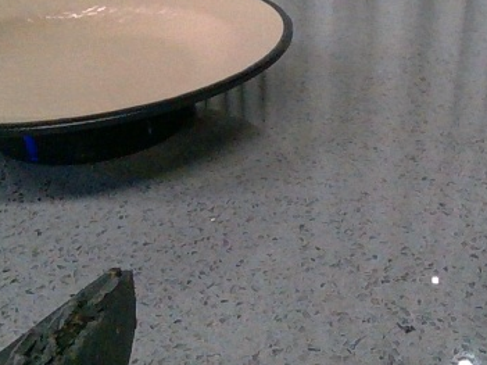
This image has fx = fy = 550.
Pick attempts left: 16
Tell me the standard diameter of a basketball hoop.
18 inches (about 46 cm)
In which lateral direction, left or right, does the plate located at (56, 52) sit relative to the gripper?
left
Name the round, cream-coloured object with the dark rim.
A plate or shallow dish
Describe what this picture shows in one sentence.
A shallow cream dish with a dark rim and dark base sits on a speckled grey surface, with a dark, worn-looking object poking in at the lower left corner.
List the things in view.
A dish, a speckled grey surface, a dark gripper-like tip
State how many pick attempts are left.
There are 16 pick attempts left.
